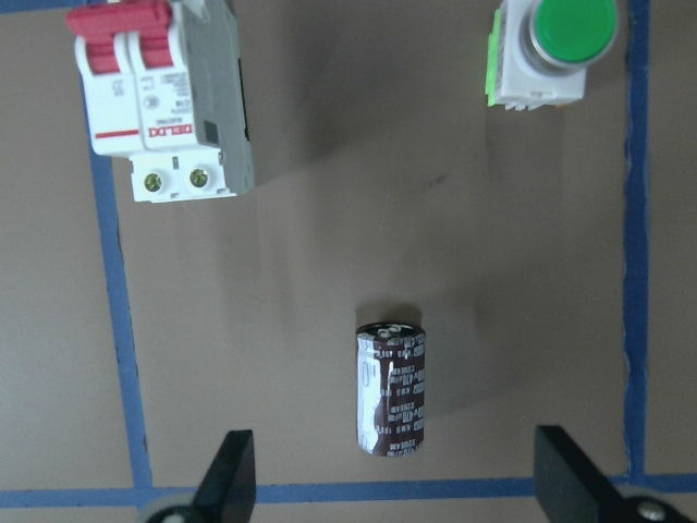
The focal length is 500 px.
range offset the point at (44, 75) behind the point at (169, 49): 3 in
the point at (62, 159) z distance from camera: 9 in
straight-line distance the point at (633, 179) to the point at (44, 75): 10 in
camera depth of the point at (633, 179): 9 in
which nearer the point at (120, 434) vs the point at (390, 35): The point at (390, 35)
